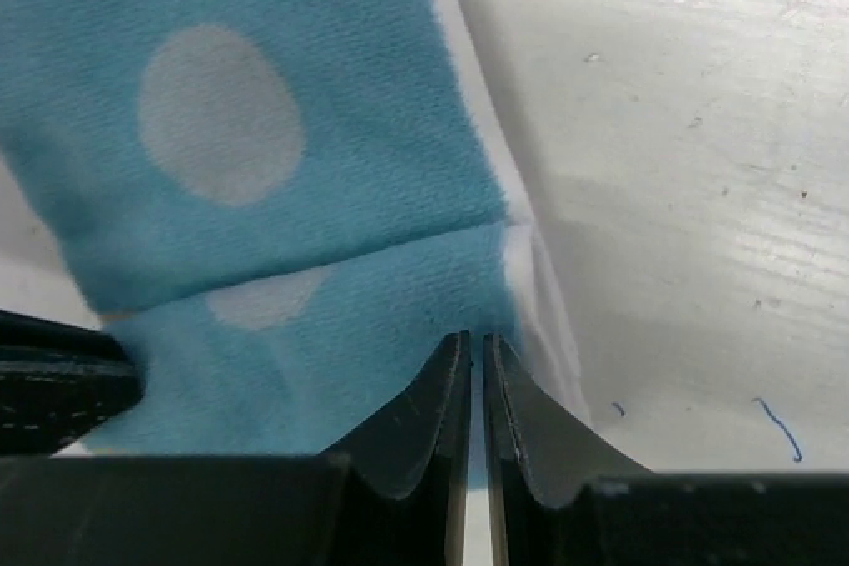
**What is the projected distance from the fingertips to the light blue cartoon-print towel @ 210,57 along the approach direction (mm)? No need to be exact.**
Around 63 mm to go.

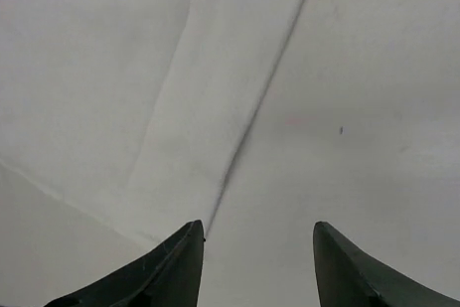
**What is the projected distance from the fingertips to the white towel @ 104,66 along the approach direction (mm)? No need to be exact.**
Around 174 mm to go.

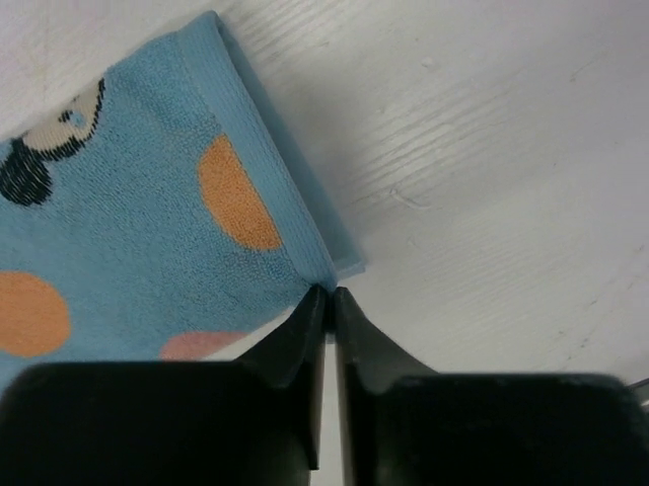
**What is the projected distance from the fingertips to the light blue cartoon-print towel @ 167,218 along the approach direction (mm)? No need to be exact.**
Around 33 mm to go.

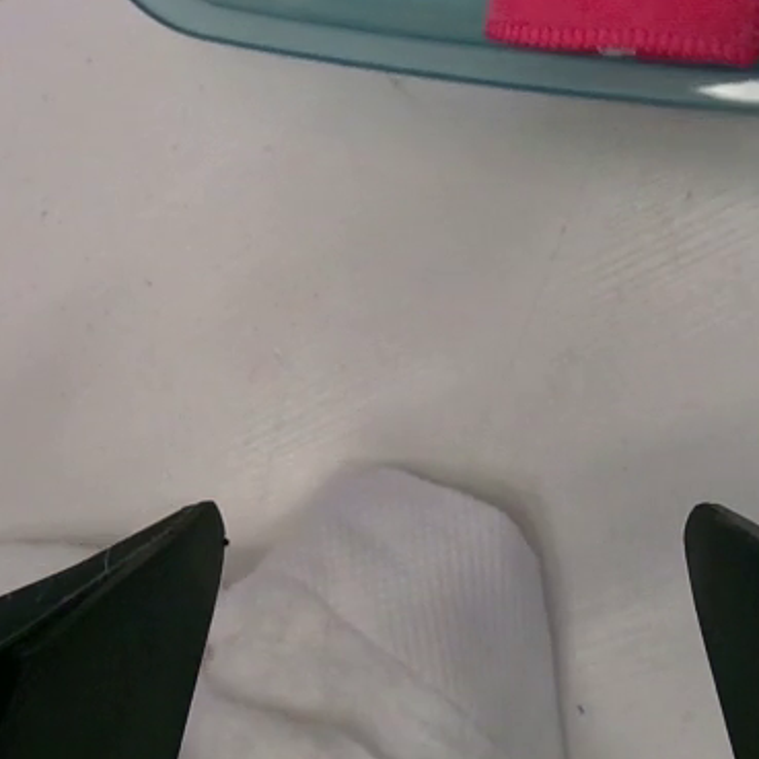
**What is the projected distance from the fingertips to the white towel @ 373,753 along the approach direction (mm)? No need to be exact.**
Around 11 mm to go.

